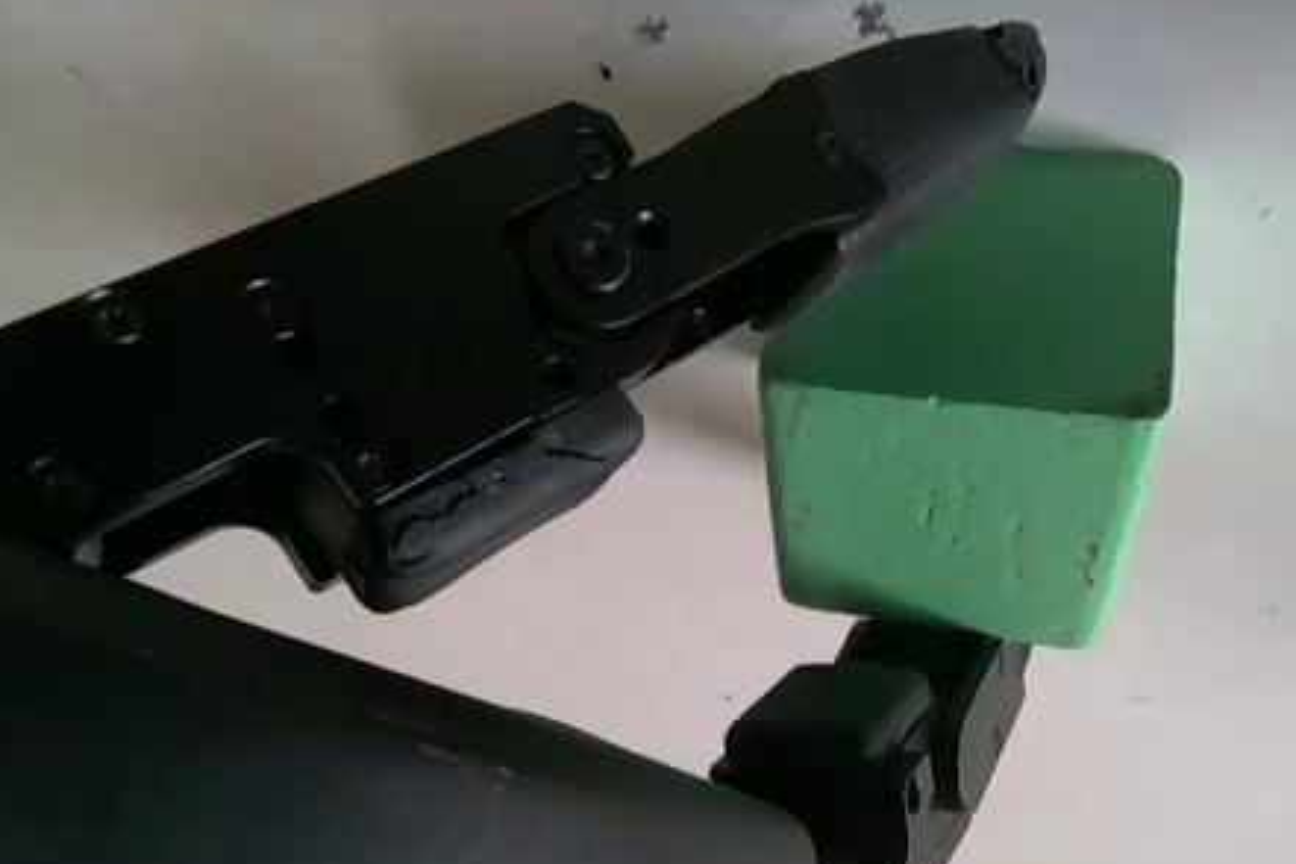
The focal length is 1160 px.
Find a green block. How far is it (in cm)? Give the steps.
Location: (965, 407)
Opposite edges: (761, 382), (1169, 403)
Size in pixels = √((1169 - 761)² + (403 - 382)²) = 409 px
Real size ≈ 4.5 cm
Depth = focal length · real size / size in pixels = 1160 · 4.5 / 409 = 12.8 cm
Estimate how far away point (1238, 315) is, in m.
0.171
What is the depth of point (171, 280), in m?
0.078
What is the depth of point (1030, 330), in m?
0.135
